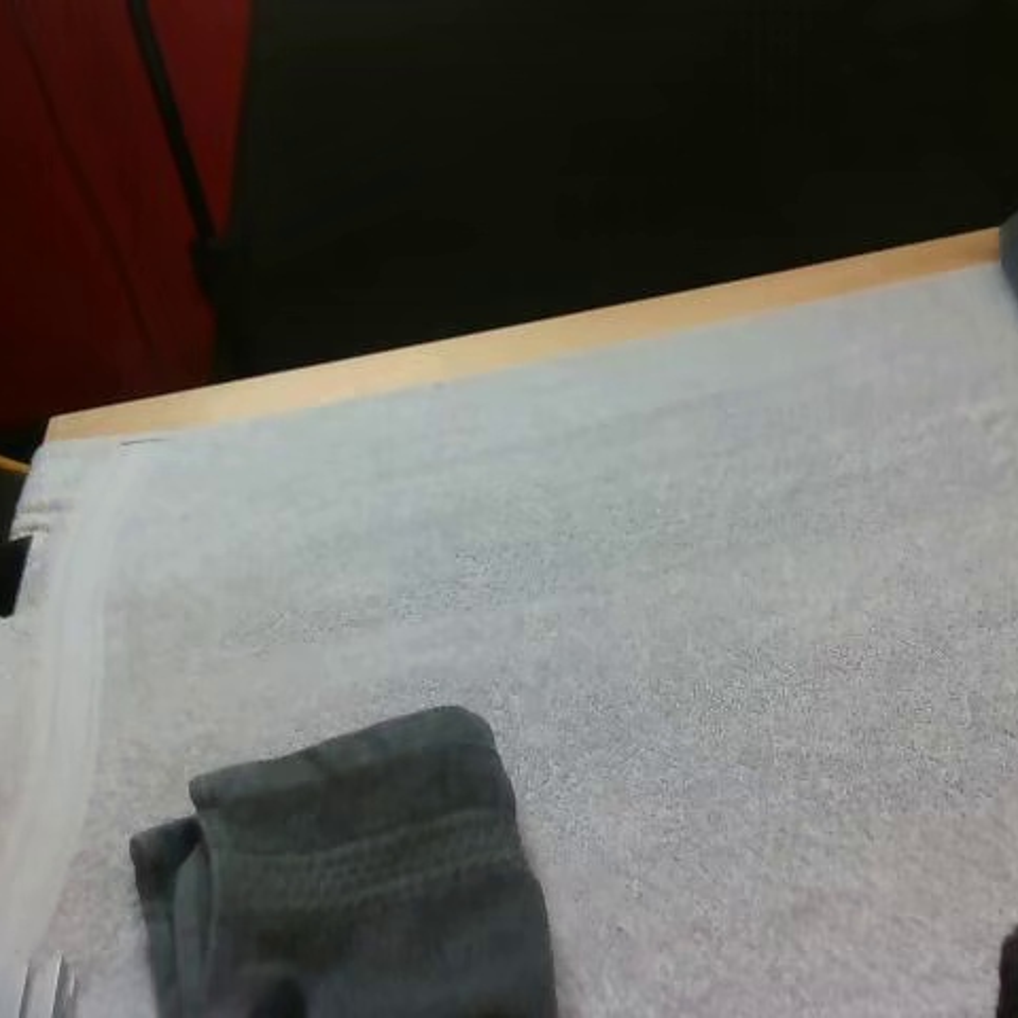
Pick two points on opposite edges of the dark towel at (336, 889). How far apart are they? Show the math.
True size ≈ 14.4 cm
Edges: (146, 923), (522, 857)
Size in the image = √((522 - 146)² + (923 - 857)²) = 382 px
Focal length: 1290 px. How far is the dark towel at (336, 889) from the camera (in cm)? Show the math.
Depth = focal length × true size / size in the image = 1290 × 14.4 / 382 = 48.6 cm
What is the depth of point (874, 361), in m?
0.786
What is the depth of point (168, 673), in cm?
63.2
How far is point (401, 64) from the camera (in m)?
1.160
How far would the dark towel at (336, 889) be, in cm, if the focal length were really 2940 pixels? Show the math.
Depth = focal length × true size / size in the image = 2940 × 14.4 / 382 = 110.8 cm
